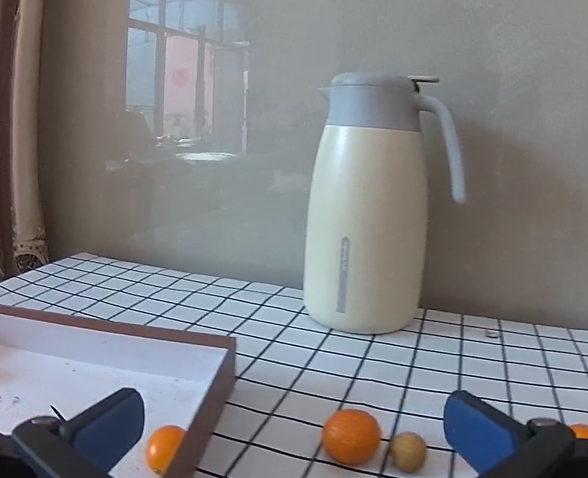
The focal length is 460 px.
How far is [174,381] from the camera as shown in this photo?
1.216 ft

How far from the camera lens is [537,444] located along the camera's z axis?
0.074 metres

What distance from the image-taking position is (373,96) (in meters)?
0.443

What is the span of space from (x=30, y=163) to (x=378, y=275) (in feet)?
2.016

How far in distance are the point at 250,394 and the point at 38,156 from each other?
2.193ft

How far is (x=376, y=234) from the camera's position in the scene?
1.498 feet

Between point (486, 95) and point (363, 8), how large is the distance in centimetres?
19.0

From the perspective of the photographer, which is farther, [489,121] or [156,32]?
[156,32]

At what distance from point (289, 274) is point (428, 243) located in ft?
0.640

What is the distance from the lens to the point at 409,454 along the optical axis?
267mm

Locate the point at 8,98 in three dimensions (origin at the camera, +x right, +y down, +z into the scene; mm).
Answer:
(-487, -253, 666)

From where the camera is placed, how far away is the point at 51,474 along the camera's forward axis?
6.2cm

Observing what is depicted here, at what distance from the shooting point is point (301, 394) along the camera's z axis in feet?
1.218

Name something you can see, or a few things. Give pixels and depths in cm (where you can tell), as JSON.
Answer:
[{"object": "small brownish-green fruit", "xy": [408, 451], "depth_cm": 26.8}, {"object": "small orange", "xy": [165, 447]}]

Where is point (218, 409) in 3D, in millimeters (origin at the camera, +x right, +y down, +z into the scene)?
(-55, 123, 321)

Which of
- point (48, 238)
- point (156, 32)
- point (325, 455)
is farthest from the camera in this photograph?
point (48, 238)

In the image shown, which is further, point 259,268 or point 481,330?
point 259,268

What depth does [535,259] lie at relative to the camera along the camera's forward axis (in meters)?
0.522
